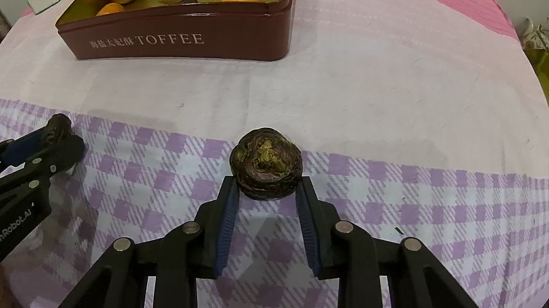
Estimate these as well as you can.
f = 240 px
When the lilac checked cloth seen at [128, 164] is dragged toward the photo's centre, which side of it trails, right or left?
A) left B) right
A
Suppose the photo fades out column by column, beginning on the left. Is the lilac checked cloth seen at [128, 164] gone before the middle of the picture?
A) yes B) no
A
